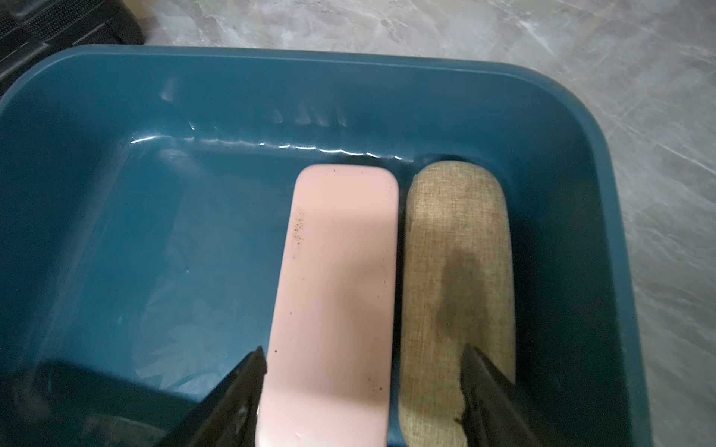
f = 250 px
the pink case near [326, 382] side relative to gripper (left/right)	Left.
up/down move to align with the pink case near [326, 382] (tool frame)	4 centimetres down.
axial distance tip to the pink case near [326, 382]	2 centimetres.
